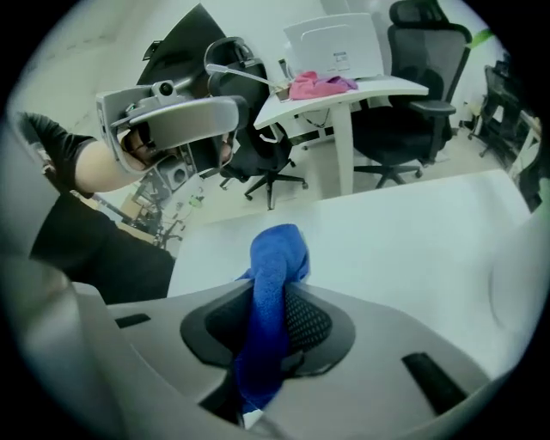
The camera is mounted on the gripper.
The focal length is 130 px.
### Which is nearest the camera out of the point at (349, 222) and the point at (355, 168)?
The point at (349, 222).

### Depth estimate for the cloth near (276, 253), please. Report lengths in metres.
0.107 meters.

### For the log: distance between the point at (289, 128) and the cloth near (276, 253) (metres)?
1.709 meters.

### Looking at this photo, would you say the point at (276, 112) is nearer to the camera than the point at (195, 188)? Return a boolean.
True

### How far off is the point at (380, 180) from whoever took this picture (metres)?
0.725 meters.

